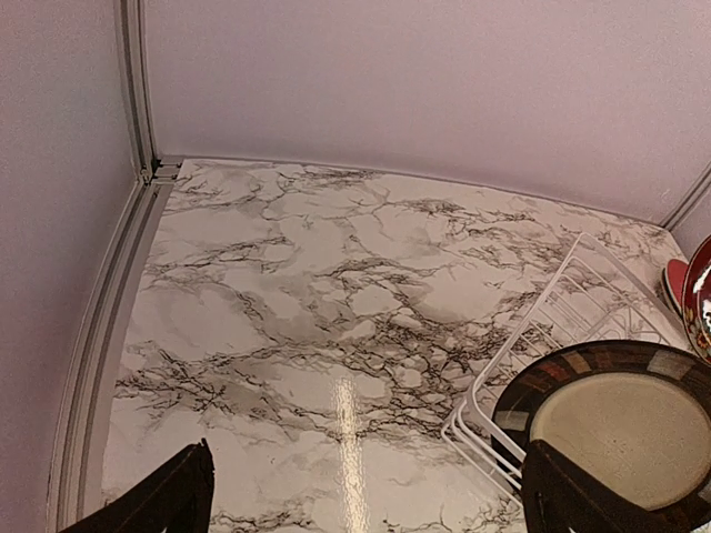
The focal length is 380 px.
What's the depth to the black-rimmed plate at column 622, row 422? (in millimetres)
214 mm
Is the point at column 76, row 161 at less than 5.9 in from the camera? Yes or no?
No
